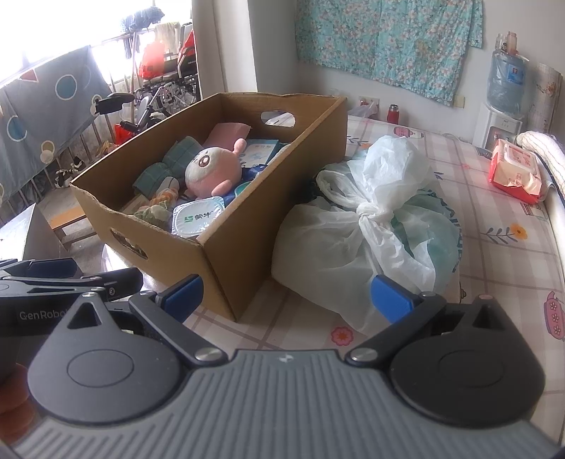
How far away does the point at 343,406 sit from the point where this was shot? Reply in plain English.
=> Looks like 4.0 cm.
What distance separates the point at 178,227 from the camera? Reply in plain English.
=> It's roughly 27.5 cm from the lens.
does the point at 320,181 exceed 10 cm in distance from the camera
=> Yes
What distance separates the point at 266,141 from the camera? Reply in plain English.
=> About 50.5 cm from the camera.
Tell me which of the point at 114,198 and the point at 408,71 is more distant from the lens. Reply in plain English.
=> It's the point at 408,71.
